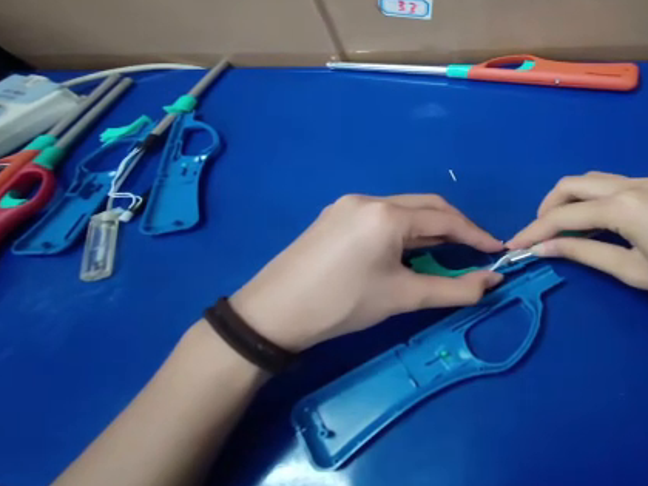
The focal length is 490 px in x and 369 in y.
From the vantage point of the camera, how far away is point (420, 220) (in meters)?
0.244

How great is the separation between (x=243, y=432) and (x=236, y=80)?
36.9cm

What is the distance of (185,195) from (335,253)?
0.184 m

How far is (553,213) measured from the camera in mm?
252

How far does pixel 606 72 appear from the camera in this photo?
12.66 inches

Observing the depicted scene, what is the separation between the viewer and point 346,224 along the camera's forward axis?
24.3cm

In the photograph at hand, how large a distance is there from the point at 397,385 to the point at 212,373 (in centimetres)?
8.5

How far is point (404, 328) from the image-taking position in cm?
27.9

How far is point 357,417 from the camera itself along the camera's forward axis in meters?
0.268

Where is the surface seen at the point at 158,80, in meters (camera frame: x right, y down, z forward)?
(-0.164, -0.212, 0.510)

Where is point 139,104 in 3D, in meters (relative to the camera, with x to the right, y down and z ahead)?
(-0.172, -0.172, 0.496)

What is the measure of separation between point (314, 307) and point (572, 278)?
13.9 cm

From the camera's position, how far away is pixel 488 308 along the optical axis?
271 mm

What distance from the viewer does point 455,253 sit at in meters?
0.294

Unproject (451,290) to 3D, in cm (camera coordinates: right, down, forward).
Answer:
(6.3, 3.1, 25.4)

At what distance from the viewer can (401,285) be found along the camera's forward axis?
0.248 meters
